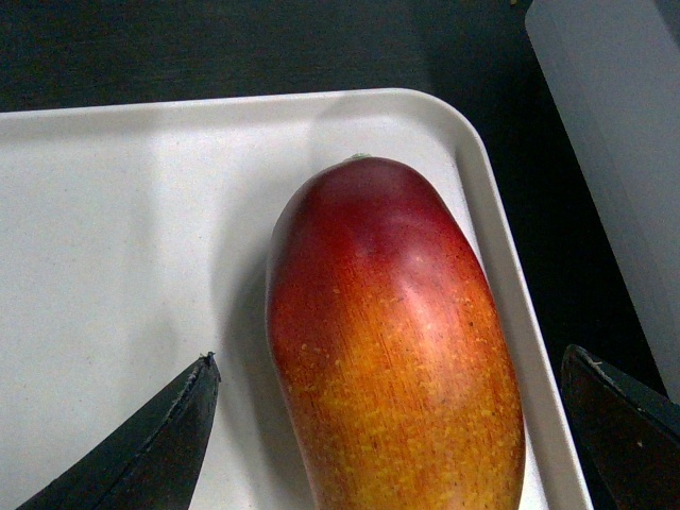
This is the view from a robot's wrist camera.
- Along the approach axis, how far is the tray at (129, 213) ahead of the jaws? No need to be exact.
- 0.07 m in the pointing direction.
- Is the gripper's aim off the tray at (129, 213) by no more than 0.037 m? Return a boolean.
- False
